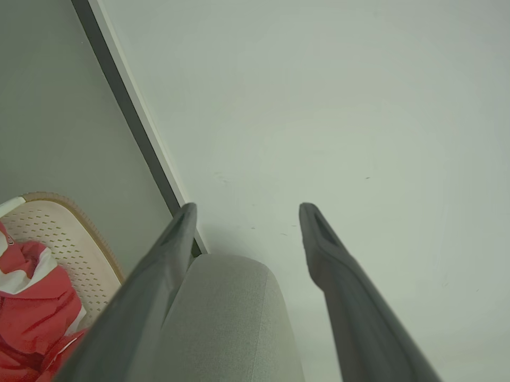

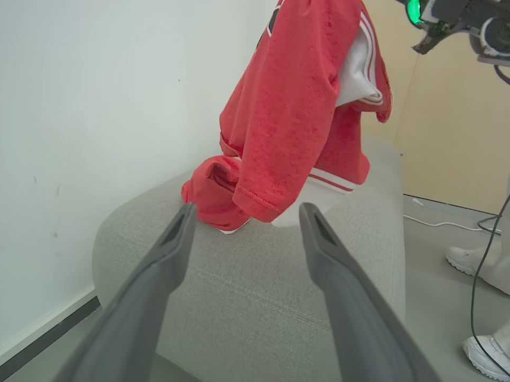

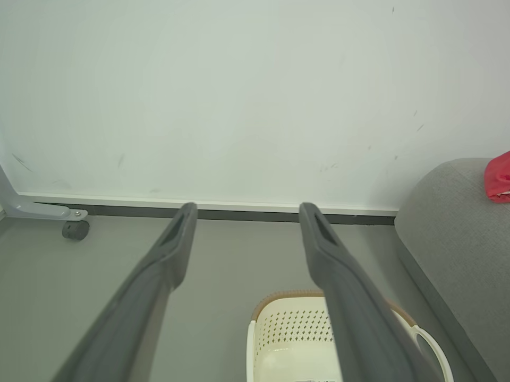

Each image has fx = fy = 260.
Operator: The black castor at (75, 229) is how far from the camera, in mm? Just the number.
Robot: 614
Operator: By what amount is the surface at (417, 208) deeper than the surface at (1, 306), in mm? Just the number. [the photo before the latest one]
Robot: 992
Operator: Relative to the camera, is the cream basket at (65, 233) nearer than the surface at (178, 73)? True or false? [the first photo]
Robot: True.
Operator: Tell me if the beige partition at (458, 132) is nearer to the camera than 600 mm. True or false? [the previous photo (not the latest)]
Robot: False.
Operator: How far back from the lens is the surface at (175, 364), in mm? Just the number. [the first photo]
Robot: 500
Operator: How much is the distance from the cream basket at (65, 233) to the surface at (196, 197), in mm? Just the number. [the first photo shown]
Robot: 386
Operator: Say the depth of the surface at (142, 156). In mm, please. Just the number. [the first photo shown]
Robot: 711
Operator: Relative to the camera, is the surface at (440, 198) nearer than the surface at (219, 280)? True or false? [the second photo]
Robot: False.
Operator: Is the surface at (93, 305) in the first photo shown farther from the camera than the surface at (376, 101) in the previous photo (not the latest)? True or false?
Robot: True.
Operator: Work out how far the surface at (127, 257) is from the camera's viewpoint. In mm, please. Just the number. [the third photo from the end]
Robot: 618
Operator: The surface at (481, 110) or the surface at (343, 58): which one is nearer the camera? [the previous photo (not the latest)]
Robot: surface at (343, 58)
